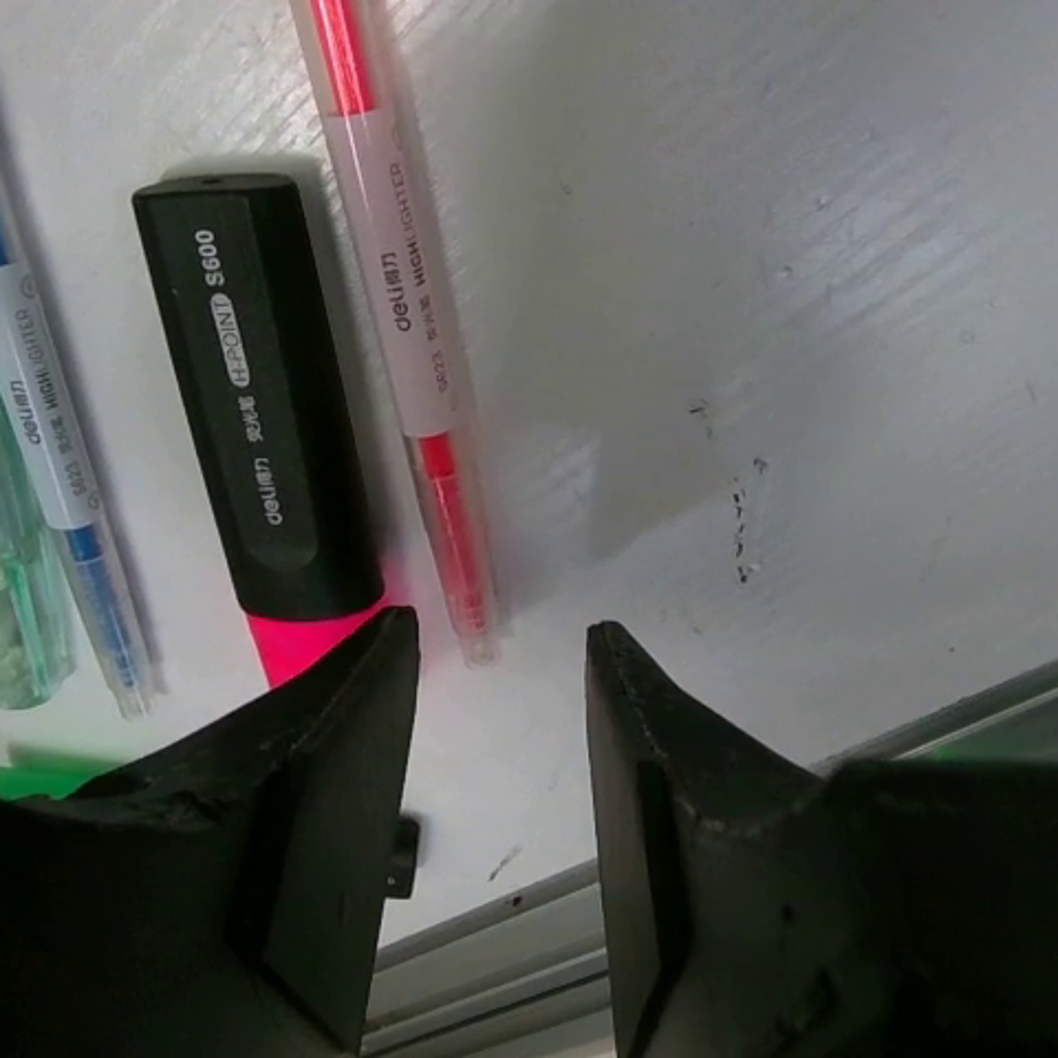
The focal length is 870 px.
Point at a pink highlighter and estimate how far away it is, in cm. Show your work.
Location: (256, 397)
Edge pixels: (210, 178), (325, 619)
Size in pixels = sqrt((325 - 210)^2 + (619 - 178)^2) = 456 px
Physical size: about 7.4 cm
Depth = focal length * physical size / size in pixels = 870 * 7.4 / 456 = 14.1 cm
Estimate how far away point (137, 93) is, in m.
0.120
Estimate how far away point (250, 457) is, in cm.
13.9
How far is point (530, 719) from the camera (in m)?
0.190
